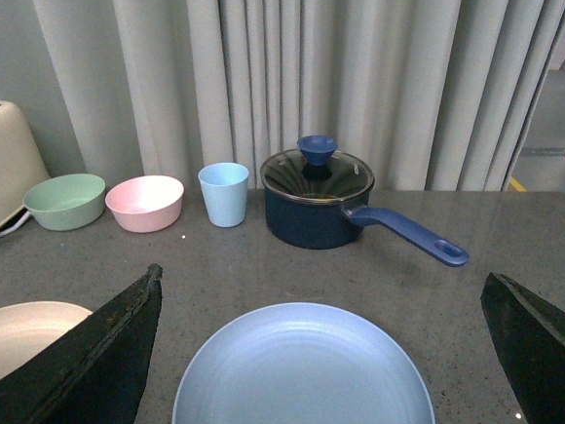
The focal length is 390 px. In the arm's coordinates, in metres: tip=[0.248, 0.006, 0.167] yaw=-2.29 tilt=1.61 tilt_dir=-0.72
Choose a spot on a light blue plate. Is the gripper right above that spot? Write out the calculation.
Light blue plate: pixel (300, 366)
Going straight down, the gripper lands: below the image
Error right in the image ≈ -0.002 m
Error up in the image ≈ 0.182 m
Image right, in the arm's axes = (cos(yaw), sin(yaw)) = (cos(-2.29), sin(-2.29)) = (-0.659, -0.752)
Image up, in the arm's axes = (-sin(yaw), cos(yaw)) = (0.752, -0.659)
Move = error right * image right + error up * image up = -0.002 * (-0.659, -0.752) + 0.182 * (0.752, -0.659) = (0.138, -0.118) m
Goal = tip + move = (0.248, 0.006) + (0.138, -0.118) = (0.386, -0.112) m
Length of the move = sqrt(0.138^2 + (-0.118)^2) = 0.182 m
Lined up (within 0.02 m)? 0.182 >= 0.02, so no
